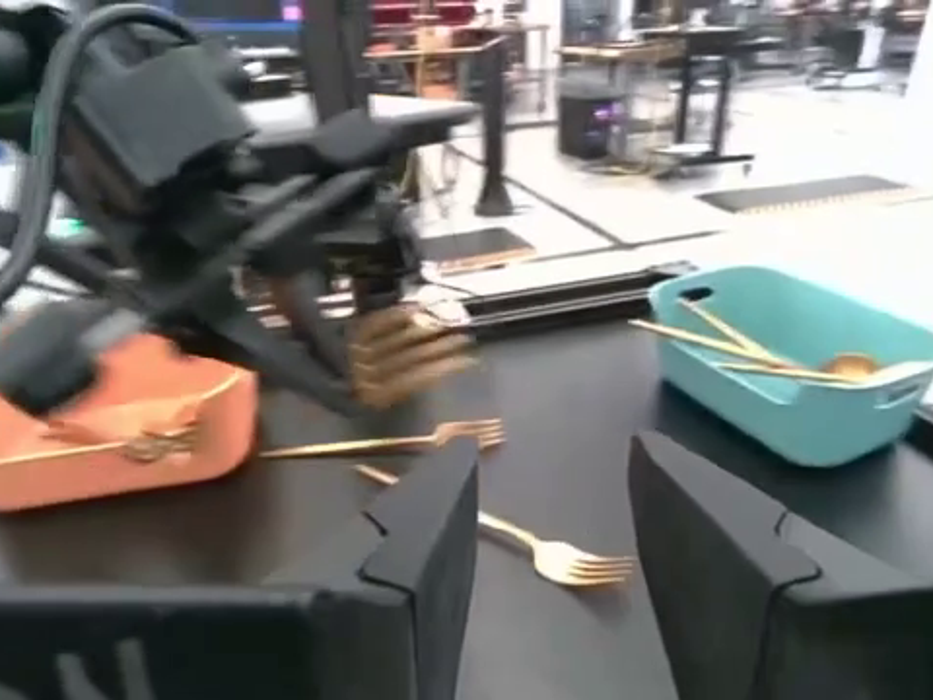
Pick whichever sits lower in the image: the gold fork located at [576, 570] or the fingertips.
the gold fork located at [576, 570]

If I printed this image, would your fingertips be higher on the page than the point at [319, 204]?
no

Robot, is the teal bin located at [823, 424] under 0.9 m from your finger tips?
yes

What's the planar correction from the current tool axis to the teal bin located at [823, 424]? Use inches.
right: 8.5, then down: 5.7

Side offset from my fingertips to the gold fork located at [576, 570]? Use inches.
right: 1.5

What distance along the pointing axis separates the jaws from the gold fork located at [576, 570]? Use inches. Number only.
8.4

